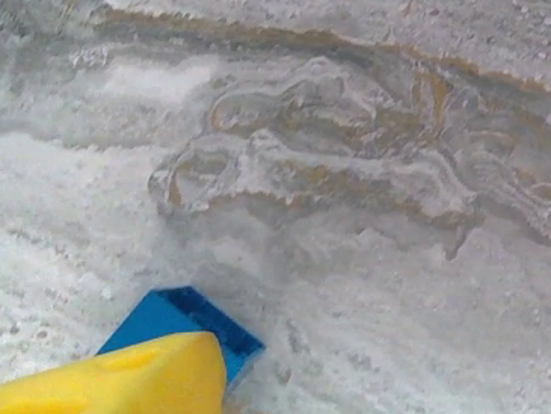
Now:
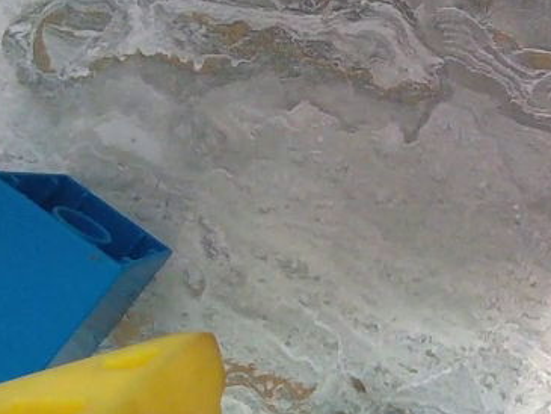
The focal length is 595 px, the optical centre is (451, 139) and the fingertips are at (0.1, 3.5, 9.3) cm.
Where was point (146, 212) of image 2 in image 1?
[247, 316]
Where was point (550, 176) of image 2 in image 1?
out of view
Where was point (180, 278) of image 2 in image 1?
[272, 368]
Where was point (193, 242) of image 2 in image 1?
[283, 339]
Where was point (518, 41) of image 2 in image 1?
[536, 177]
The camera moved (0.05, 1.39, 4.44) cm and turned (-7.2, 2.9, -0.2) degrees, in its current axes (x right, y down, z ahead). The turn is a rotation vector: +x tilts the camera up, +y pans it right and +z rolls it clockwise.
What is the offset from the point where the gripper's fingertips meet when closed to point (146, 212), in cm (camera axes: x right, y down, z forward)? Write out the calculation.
Match in image 1: (247, 316)
Lens distortion: small
Without the rotation = (247, 316) rotated by (7.2, -2.9, 0.2) degrees = (219, 239)
Shift in x = 219 − 146 = 73 px
Pixels from centre = 219 − 451 = -232 px
Depth = (focal length × move right − pixels from centre × move ahead) ÷ shift = (595 × 0.05 − (-232) × 4.44) ÷ 73 = (29.75 − (-1030.08)) ÷ 73 = 1059.83 ÷ 73 = 14.5 cm
Right of the camera = (x − centre x) × depth ÷ focal length = (146 − 451) × 14.5 ÷ 595 = -7.4 cm
Down from the camera = (y − centre y) × depth ÷ focal length = (212 − 139) × 14.5 ÷ 595 = 1.8 cm
From the fingertips = (right, down, depth) − fingertips = (-7.4, 1.8, 14.5) − (0.1, 3.5, 9.3) = (-7.5, -1.7, 5.2) cm
Would closing now pinch that exact spot? no
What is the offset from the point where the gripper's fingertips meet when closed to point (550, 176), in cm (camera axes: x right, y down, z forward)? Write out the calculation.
Match in image 1: out of view, so can't triangulate
Depth ≈ 15.9 cm
Right of the camera = (x − centre x) × depth ÷ focal length = (550 − 451) × 15.9 ÷ 595 = 2.6 cm
Down from the camera = (y − centre y) × depth ÷ focal length = (176 − 139) × 15.9 ÷ 595 = 1.0 cm
From the fingertips = (right, down, depth) − fingertips = (2.6, 1.0, 15.9) − (0.1, 3.5, 9.3) = (2.5, -2.5, 6.6) cm
Would closing now pinch that exact spot? no
